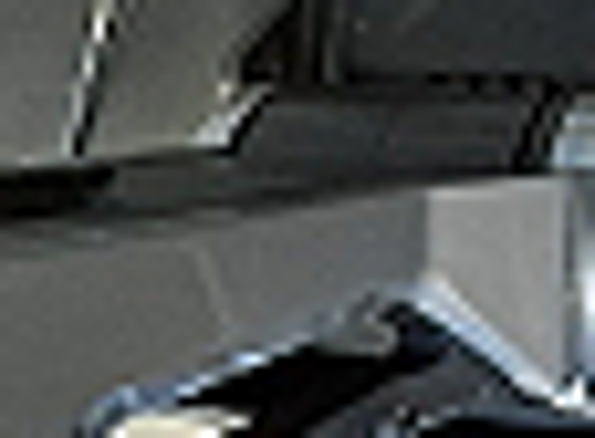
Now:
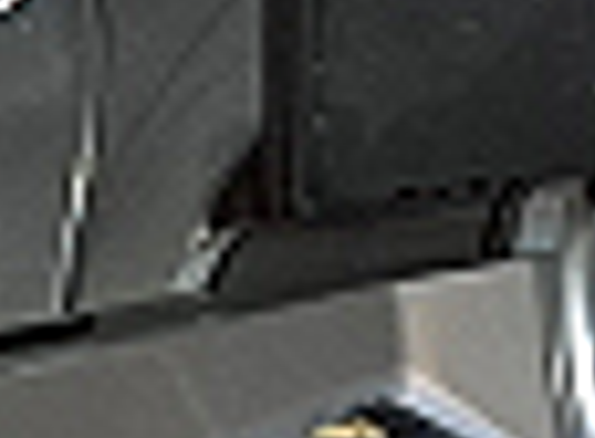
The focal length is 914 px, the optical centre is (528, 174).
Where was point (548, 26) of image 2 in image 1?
out of view
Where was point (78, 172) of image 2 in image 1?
[98, 10]
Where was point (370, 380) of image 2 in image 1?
[391, 285]
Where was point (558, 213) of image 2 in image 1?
out of view
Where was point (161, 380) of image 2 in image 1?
[194, 277]
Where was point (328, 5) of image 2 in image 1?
out of view
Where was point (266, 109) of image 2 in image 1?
out of view
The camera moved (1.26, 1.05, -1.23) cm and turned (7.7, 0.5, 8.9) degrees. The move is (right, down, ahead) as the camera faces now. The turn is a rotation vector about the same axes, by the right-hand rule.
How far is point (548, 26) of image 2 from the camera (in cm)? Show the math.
Match in image 1: out of view, so can't triangulate
Depth ≈ 46.8 cm
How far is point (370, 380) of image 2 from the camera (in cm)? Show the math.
Match in image 1: (391, 285)
Lens distortion: small
With the camera's turn undone = (391, 285) rotated by (-7.7, -0.5, -8.9) degrees = (408, 434)
Shift in y = 434 − 380 = 54 px
Pixels from centre = 434 − 174 = 260 px
Depth = (focal length × move down − pixels from centre × move ahead) / shift = (914 × 1.05 − 260 × (-1.23)) / 54 = (959.7 − (-319.8)) / 54 = 1279.5 / 54 = 23.7 cm
